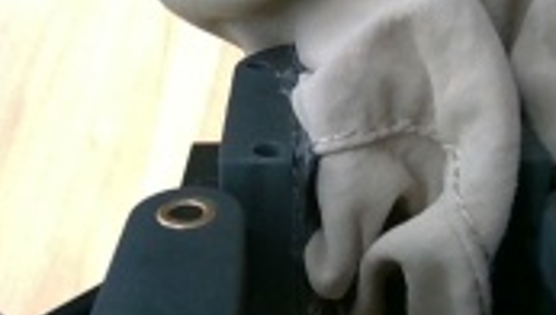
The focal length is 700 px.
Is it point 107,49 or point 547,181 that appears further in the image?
point 107,49

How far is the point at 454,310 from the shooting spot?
0.083 m

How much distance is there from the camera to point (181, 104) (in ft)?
0.707

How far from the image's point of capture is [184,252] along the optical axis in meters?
0.071

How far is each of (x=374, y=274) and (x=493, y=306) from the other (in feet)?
0.052

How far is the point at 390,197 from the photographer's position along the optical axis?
0.290 ft

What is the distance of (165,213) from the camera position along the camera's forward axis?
7.8cm

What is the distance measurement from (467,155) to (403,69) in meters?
0.014

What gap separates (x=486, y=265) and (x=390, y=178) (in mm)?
16

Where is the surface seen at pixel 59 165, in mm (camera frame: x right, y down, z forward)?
(-79, 3, 257)

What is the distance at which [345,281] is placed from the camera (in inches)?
3.47

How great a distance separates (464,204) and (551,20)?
1.16 inches

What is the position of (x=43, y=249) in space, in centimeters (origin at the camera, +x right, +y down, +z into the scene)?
(-8.0, 3.1, 24.2)

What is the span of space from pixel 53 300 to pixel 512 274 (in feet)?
0.569

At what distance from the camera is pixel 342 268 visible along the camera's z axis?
87 mm

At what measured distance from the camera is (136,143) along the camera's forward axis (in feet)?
0.743

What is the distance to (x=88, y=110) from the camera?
0.846 feet

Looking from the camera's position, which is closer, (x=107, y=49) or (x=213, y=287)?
(x=213, y=287)

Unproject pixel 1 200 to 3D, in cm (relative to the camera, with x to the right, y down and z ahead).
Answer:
(-10.9, 1.7, 28.1)

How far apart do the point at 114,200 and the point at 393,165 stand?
150 mm
